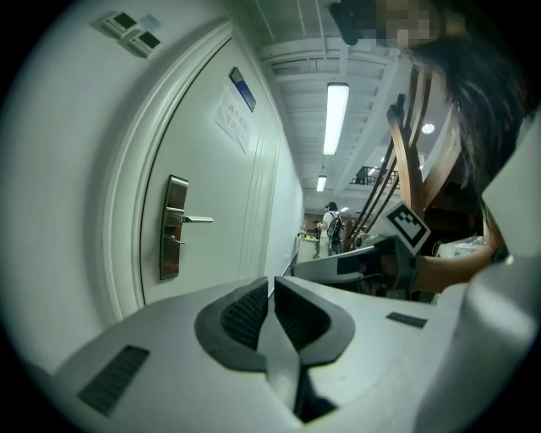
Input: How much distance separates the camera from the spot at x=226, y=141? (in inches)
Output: Around 21.2 inches
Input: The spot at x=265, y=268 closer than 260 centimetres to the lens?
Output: Yes
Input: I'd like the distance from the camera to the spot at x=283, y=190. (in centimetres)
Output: Around 166.2 centimetres
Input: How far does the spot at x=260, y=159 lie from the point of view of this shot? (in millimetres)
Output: Around 900 millimetres
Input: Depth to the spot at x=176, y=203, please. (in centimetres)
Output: Around 34.6 centimetres
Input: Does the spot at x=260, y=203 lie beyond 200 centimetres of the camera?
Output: No
